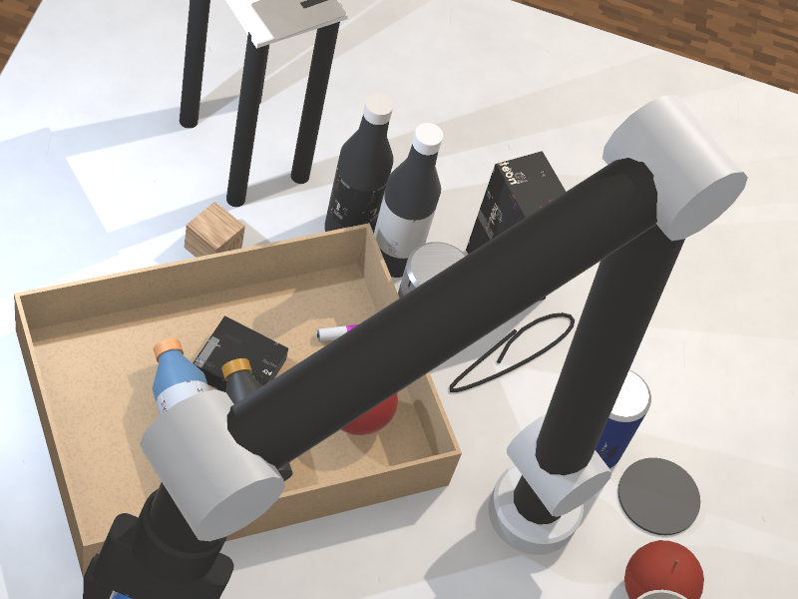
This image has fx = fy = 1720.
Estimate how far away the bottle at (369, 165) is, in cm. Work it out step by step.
Actual span ≈ 5.7 cm
Edge pixels: (339, 159), (390, 170)
Span in pixels = √((390 - 339)² + (170 - 159)²) = 52 px
Depth = focal length × actual span / span in pixels = 1720 × 5.7 / 52 = 188.5 cm
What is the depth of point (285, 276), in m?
1.963
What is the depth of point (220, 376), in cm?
185.1
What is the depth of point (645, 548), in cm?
178.8
